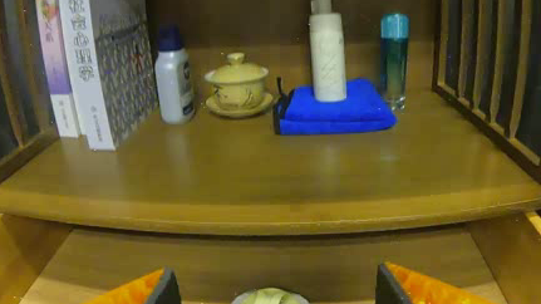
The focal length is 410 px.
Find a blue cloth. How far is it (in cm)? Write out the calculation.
Position in the image: (313, 117)
Edge pixels: (285, 111), (385, 103)
Apparent size = √((385 - 285)² + (111 - 103)²) = 100 px
Physical size ≈ 12.4 cm
Depth = focal length · physical size / apparent size = 410 · 12.4 / 100 = 50.8 cm
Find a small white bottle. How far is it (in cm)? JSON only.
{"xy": [173, 69], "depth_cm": 48.5}
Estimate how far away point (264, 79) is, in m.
0.51
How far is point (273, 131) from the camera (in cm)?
47.4
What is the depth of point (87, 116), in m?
0.43
